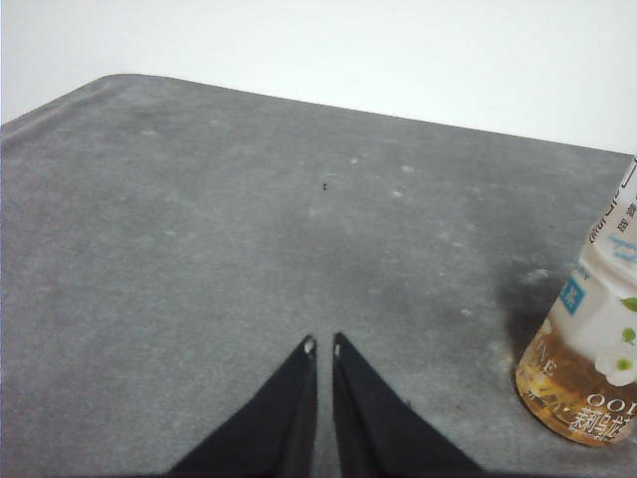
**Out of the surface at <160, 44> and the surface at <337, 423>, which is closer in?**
surface at <337, 423>

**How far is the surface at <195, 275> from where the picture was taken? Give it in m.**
0.333

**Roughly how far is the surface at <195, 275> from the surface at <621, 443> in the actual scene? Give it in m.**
0.290

